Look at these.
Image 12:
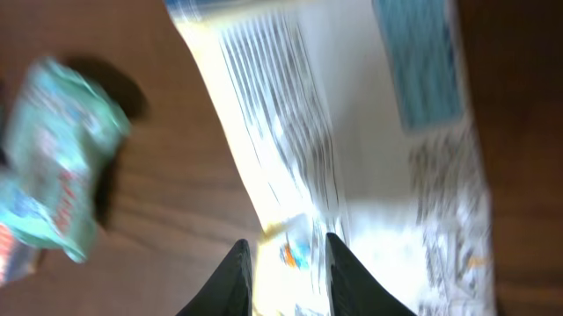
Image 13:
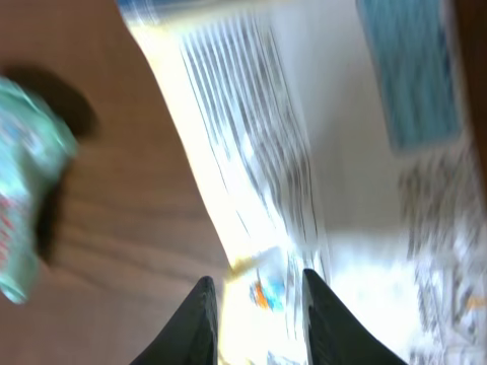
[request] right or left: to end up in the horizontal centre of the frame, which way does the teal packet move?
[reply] right
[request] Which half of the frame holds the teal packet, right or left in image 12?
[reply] left
